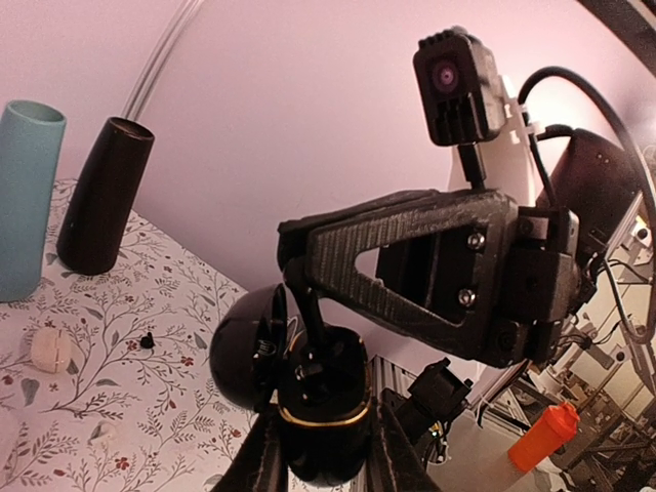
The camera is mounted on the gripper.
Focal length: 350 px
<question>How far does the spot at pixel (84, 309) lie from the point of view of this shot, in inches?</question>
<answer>Its depth is about 14.4 inches.</answer>
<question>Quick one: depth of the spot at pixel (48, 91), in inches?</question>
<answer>16.5 inches, roughly.</answer>
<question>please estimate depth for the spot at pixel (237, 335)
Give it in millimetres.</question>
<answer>Depth: 75 millimetres.</answer>
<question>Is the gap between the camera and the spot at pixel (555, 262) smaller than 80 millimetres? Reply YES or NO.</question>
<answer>NO</answer>
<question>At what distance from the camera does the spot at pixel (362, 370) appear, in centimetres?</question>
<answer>The spot at pixel (362, 370) sits about 8.5 centimetres away.</answer>
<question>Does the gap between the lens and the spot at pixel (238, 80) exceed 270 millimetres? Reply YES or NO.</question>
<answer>YES</answer>
